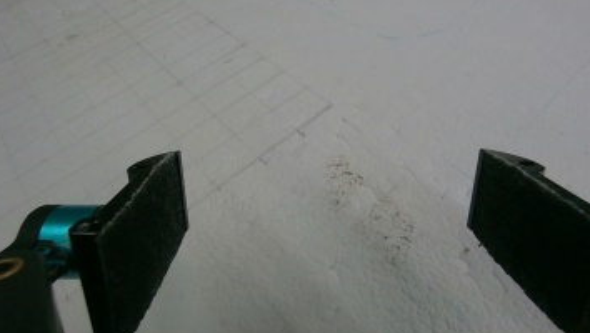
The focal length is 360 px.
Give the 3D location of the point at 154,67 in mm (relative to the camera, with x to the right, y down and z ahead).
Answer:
(-88, -62, 222)

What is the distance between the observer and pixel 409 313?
0.411ft

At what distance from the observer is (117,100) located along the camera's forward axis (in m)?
0.207

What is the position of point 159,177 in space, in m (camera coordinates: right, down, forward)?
(-0.033, 0.003, 0.086)

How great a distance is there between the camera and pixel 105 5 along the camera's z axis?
277 mm

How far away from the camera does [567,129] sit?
0.539 ft

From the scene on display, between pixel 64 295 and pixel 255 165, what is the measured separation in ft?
0.301

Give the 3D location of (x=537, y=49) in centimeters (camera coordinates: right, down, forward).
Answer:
(13.3, -6.5, 19.8)

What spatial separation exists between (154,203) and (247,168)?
8.6 centimetres

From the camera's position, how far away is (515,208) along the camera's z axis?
0.082m

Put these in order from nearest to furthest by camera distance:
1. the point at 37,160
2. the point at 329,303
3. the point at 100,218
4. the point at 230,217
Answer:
1. the point at 100,218
2. the point at 329,303
3. the point at 230,217
4. the point at 37,160

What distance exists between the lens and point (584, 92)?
0.577ft

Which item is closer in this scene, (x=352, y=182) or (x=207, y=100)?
(x=352, y=182)

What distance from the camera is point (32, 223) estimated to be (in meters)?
0.072

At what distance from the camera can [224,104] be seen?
0.196 metres

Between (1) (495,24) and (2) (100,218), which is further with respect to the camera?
(1) (495,24)

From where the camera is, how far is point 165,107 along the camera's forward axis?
0.199 meters

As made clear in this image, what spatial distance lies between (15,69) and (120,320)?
24.9 cm

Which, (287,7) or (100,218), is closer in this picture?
(100,218)

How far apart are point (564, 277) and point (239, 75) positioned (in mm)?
178

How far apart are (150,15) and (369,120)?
0.187m

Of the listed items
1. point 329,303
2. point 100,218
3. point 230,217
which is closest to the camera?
point 100,218

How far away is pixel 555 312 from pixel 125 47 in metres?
0.259
